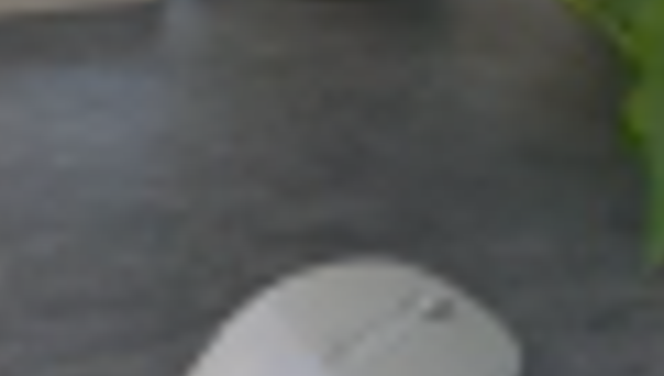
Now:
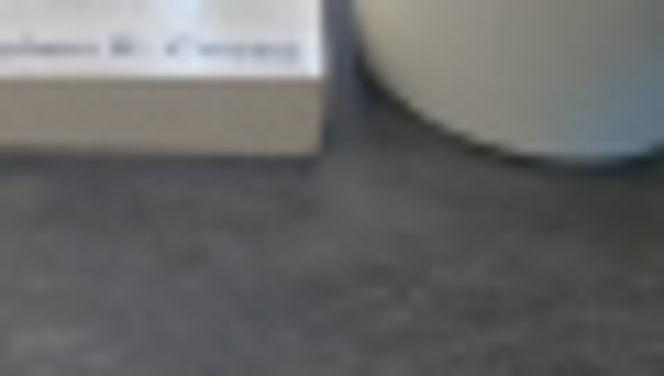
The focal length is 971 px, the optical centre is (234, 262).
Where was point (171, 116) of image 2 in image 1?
out of view
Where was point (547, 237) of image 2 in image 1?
[326, 31]
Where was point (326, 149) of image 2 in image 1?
out of view
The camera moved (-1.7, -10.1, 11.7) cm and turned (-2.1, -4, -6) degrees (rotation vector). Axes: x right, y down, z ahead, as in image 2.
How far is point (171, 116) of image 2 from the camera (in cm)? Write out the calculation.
Match in image 1: out of view, so can't triangulate
Depth ≈ 30.3 cm
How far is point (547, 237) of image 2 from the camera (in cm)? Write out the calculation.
Match in image 1: (326, 31)
Lens distortion: too large to triangulate
Depth ≈ 28.6 cm
